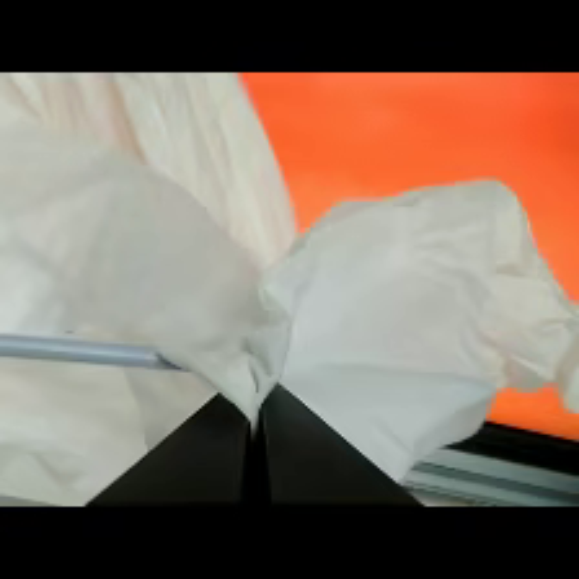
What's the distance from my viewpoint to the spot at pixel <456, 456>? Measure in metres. 0.447
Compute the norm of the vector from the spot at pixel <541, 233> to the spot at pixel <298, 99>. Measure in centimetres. 19.3
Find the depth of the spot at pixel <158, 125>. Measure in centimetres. 37.6
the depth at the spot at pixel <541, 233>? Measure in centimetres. 41.5
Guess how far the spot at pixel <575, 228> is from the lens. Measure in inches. 16.3
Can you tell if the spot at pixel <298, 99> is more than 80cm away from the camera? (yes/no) No
